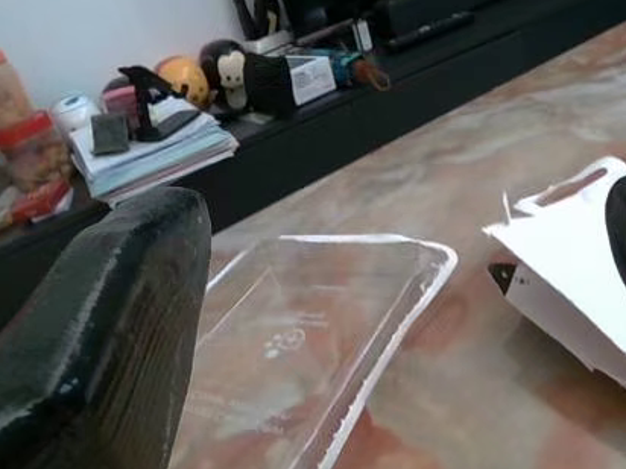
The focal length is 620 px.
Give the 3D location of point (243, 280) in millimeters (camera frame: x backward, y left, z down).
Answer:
(-327, 37, 24)

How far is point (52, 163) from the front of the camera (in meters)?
1.079

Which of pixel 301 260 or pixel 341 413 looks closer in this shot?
pixel 341 413

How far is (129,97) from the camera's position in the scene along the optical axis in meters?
0.993

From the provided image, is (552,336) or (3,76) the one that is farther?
(3,76)

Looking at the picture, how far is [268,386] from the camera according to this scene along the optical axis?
0.816 ft

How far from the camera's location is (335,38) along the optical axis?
1.196 m

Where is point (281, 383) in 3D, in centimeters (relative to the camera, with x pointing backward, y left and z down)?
(-24.7, 1.3, 6.0)

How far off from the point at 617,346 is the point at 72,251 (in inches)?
6.14

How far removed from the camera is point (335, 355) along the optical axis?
0.822ft

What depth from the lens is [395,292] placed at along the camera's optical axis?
0.893ft

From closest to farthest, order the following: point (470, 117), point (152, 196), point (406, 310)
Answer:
point (152, 196)
point (406, 310)
point (470, 117)

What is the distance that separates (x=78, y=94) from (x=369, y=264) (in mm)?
1081

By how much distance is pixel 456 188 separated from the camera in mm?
338

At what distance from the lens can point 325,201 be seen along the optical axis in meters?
0.381

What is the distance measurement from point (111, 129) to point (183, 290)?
942mm

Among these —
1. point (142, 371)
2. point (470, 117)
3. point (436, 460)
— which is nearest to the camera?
point (142, 371)

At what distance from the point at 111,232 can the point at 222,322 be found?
0.756 feet

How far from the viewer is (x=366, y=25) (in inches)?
46.02

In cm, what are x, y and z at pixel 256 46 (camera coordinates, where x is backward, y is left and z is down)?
(-124.2, 11.6, -37.9)

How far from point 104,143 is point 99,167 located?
53 millimetres

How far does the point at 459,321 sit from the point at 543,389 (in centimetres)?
5.0
